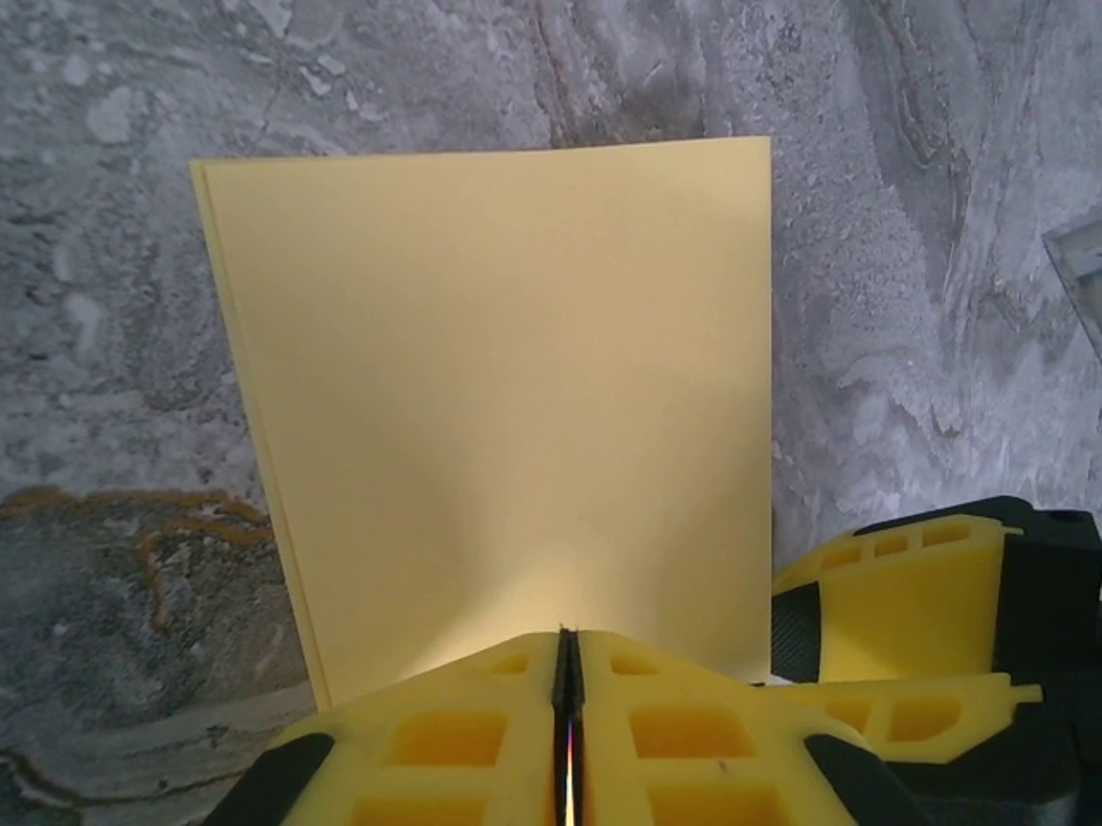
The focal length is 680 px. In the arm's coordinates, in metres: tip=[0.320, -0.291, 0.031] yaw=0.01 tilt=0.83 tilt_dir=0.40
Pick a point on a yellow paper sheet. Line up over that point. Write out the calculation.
Yellow paper sheet: at (503, 351)
Where the gripper would land: (506, 635)
Error right in the picture ≈ -0.002 m
Error up in the picture ≈ 0.043 m
Picture right, in the arm's axes = (cos(yaw), sin(yaw)) = (cos(0.01), sin(0.01)) = (1.000, 0.010)
Picture up, in the arm's axes = (-sin(yaw), cos(yaw)) = (-0.010, 1.000)
Move = error right · picture right + error up · picture up = -0.002 · (1.000, 0.010) + 0.043 · (-0.010, 1.000) = (-0.002, 0.043) m
Target = tip + move = (0.320, -0.291) + (-0.002, 0.043) = (0.318, -0.248) m
Length of the move = √((-0.002)² + 0.043²) = 0.043 m
Lined up before the move (within 0.02 m)? 0.043 ≥ 0.02, so no
